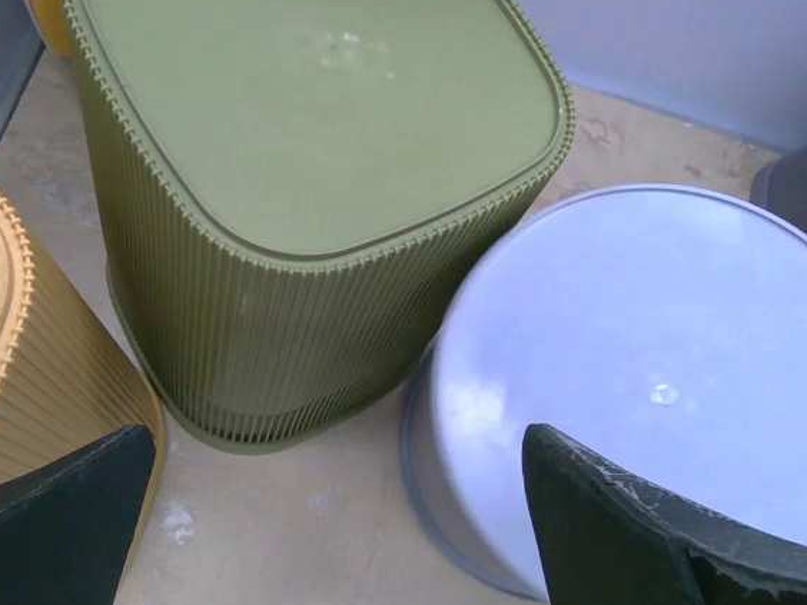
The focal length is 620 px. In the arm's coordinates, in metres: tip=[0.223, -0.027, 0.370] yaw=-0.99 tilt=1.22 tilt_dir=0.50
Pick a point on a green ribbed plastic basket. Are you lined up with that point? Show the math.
Green ribbed plastic basket: at (329, 123)
Going straight down, the gripper lands at: (252, 530)
Offset right in the image ≈ 0.004 m
Offset up in the image ≈ 0.143 m
Image right, in the arm's axes = (cos(yaw), sin(yaw)) = (cos(-0.99), sin(-0.99)) = (0.549, -0.836)
Image up, in the arm's axes = (-sin(yaw), cos(yaw)) = (0.836, 0.549)
Move = offset right * image right + offset up * image up = 0.004 * (0.549, -0.836) + 0.143 * (0.836, 0.549) = (0.122, 0.075) m
Target = tip + move = (0.223, -0.027) + (0.122, 0.075) = (0.345, 0.048) m
Length of the move = sqrt(0.122^2 + 0.075^2) = 0.143 m
Lined up (within 0.02 m)? 0.143 >= 0.02, so no
